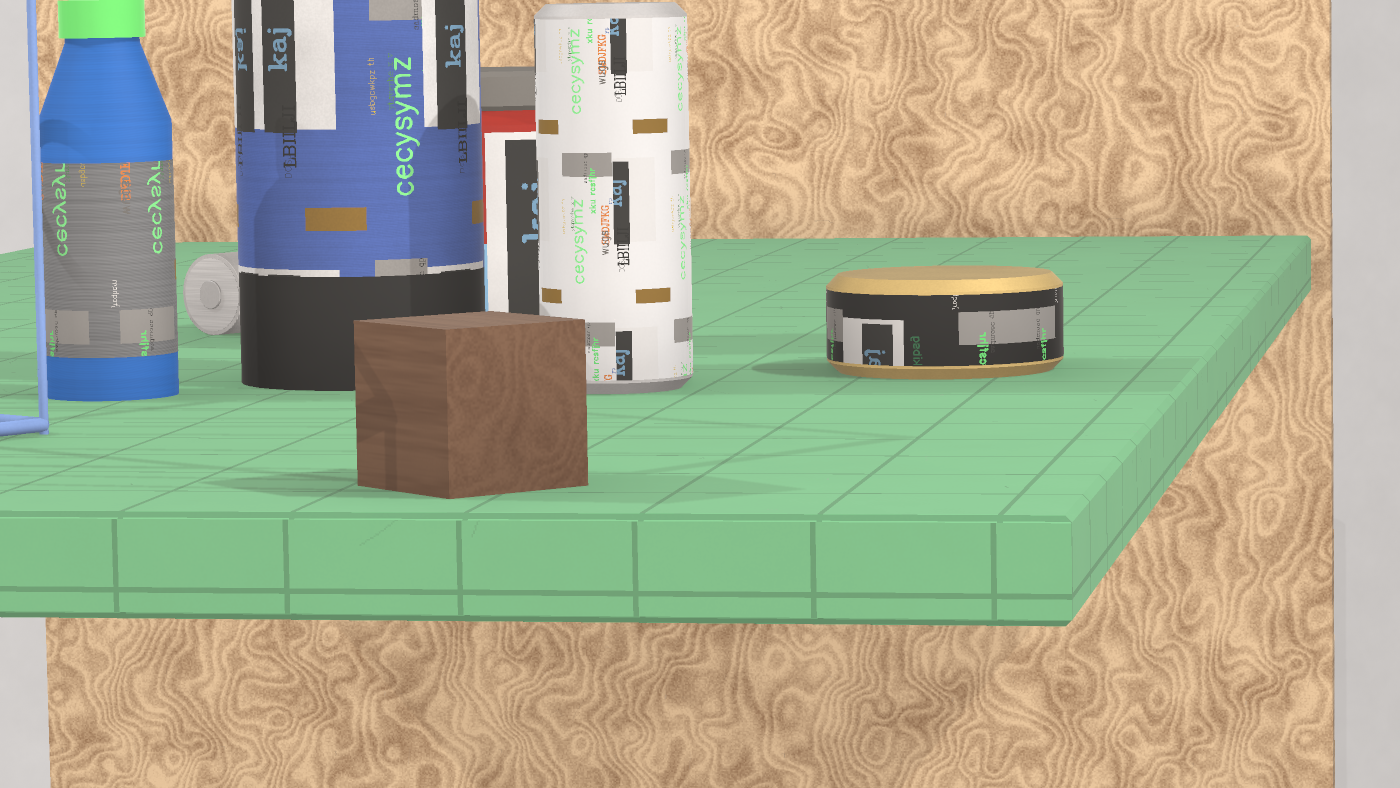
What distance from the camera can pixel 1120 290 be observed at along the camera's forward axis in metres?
2.085

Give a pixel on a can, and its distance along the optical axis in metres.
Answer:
(944, 322), 1.664 metres

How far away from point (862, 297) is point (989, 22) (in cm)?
81.9

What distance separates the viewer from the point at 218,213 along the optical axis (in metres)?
2.557

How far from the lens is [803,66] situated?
2493mm

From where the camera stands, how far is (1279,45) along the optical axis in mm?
2447

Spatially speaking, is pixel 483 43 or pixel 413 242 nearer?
pixel 413 242

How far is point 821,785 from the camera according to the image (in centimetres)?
252.7

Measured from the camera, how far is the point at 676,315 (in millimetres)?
1639

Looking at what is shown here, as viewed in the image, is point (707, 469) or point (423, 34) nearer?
point (707, 469)

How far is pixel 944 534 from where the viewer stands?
1.270 meters

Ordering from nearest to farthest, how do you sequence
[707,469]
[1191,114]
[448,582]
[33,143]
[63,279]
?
[448,582] → [707,469] → [33,143] → [63,279] → [1191,114]

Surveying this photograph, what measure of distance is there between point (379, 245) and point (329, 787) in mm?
957

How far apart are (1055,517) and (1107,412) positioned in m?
0.280

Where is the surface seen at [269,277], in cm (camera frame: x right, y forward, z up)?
(-15.2, 167.3, 4.1)

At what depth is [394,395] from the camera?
52.99 inches

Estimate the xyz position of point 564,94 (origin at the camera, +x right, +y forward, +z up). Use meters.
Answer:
(-0.046, 1.627, 0.103)

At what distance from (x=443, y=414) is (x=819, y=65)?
46.69 inches
